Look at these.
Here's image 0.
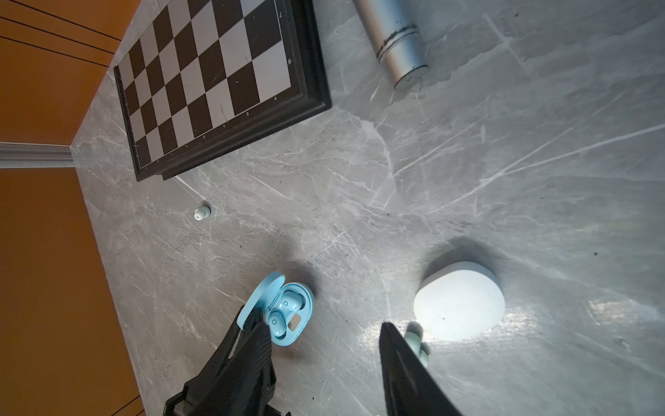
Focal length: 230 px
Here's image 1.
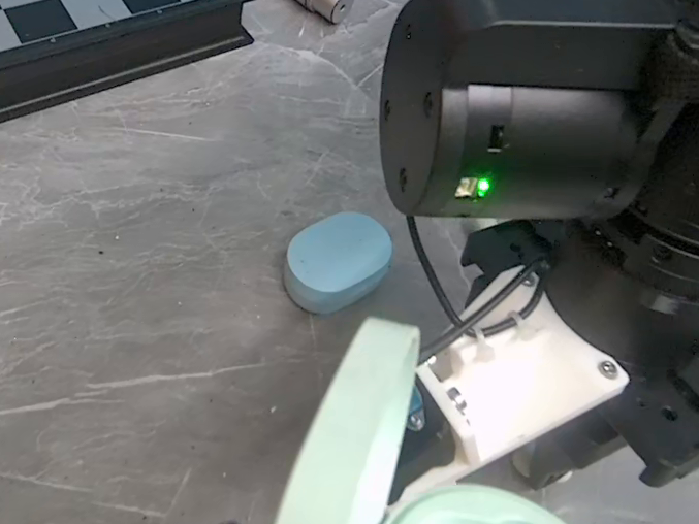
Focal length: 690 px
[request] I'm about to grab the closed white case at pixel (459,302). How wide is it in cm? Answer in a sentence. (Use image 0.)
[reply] It's about 6.0 centimetres across.
